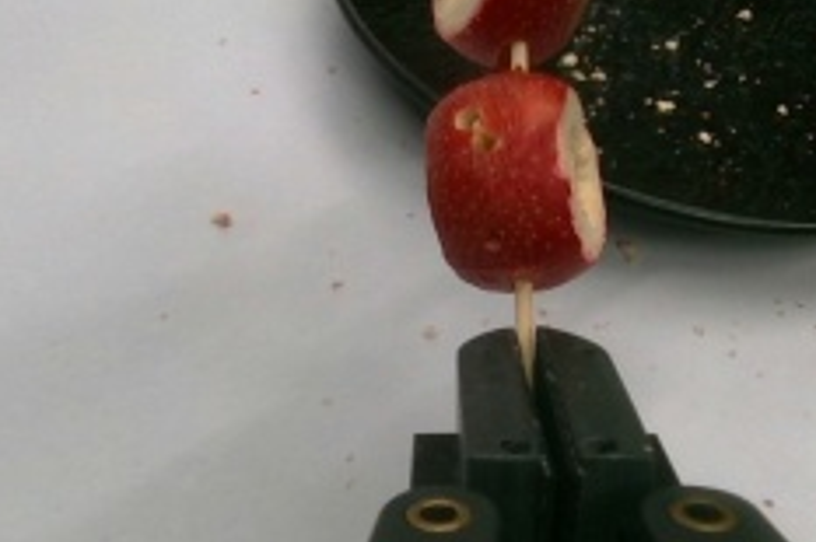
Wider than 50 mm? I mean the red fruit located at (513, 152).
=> no
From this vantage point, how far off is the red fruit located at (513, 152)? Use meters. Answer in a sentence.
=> The red fruit located at (513, 152) sits 0.083 m from the camera.
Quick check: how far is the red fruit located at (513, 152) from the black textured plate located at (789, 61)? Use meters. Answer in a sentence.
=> Between the red fruit located at (513, 152) and the black textured plate located at (789, 61), the distance is 0.187 m.
